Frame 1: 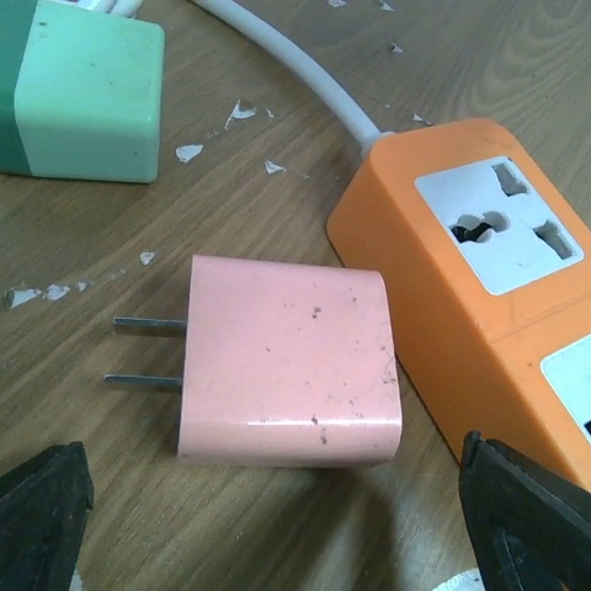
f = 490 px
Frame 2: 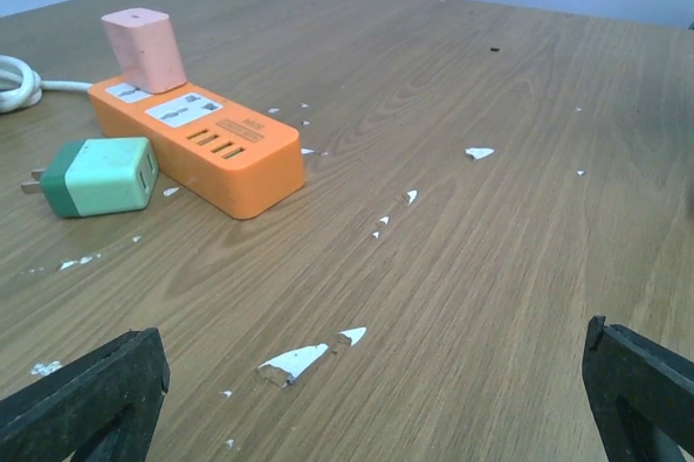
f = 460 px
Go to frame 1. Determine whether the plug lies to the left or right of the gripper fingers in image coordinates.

Left.

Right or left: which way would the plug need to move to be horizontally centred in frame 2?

Right.

